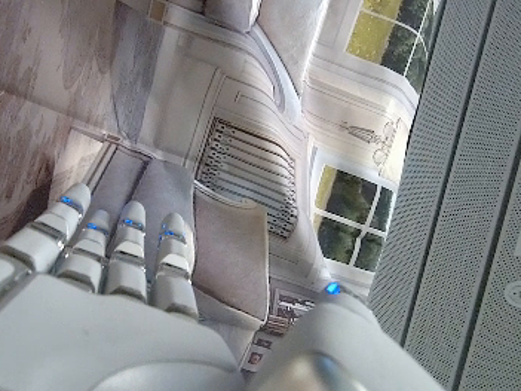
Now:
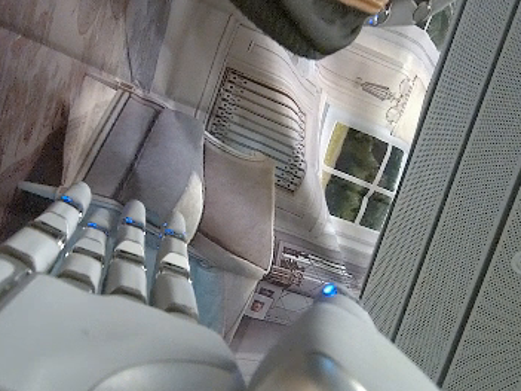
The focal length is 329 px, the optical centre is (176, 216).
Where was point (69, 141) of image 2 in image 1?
[53, 197]
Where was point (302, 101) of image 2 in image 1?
[290, 147]
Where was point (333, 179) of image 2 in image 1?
[324, 221]
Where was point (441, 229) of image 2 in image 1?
[431, 266]
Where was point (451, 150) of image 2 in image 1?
[435, 183]
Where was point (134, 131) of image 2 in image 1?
[122, 184]
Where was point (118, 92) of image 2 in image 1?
[104, 145]
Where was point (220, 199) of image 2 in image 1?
[212, 249]
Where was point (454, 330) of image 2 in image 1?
[455, 366]
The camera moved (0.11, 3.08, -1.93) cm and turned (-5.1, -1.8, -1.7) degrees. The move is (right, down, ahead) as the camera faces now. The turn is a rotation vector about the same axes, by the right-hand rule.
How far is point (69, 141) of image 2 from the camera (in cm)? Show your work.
In image 1: (53, 197)
Lens distortion: small, but non-square pixels can throw off triangulation
Depth ≈ 48.1 cm
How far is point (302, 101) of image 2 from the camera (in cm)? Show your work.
In image 1: (290, 147)
Lens distortion: small, but non-square pixels can throw off triangulation
Depth ≈ 56.6 cm
